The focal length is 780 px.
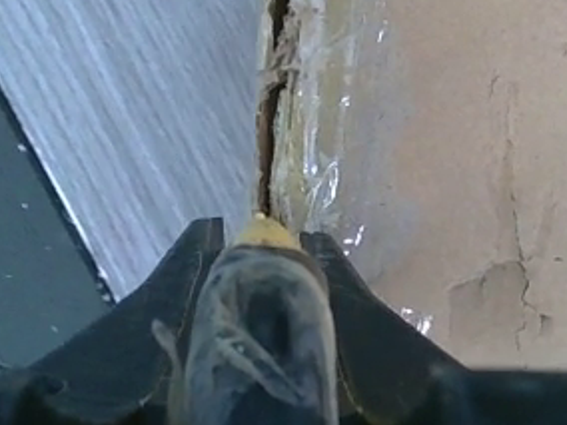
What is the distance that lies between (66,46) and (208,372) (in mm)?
165

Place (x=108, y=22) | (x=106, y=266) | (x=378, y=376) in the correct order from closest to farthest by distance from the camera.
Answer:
(x=378, y=376)
(x=108, y=22)
(x=106, y=266)

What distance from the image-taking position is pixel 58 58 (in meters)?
0.223

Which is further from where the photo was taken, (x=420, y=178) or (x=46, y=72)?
(x=46, y=72)

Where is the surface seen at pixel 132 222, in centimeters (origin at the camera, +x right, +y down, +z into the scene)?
(-4.5, 0.3, 23.6)

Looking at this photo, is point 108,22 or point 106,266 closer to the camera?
point 108,22

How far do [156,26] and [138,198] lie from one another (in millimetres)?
51

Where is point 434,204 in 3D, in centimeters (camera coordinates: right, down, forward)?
(3.8, -0.2, 19.7)

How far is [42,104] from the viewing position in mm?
226

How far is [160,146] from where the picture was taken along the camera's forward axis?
0.754 feet

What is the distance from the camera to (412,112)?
19.1 centimetres

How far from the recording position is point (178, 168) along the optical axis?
0.232m

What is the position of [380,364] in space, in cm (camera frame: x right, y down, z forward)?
(1.0, 1.6, 8.4)

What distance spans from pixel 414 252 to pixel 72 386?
0.139m

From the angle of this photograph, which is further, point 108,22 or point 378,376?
point 108,22

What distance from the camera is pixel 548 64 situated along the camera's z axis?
0.186 meters

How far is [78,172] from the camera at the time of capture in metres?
0.232

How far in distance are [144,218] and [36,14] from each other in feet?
0.220

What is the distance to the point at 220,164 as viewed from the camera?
23.2cm

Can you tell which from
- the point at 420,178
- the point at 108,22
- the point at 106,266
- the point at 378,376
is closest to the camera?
the point at 378,376

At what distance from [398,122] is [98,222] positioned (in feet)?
0.322

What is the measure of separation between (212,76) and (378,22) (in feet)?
0.194

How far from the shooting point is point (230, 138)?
22.9cm
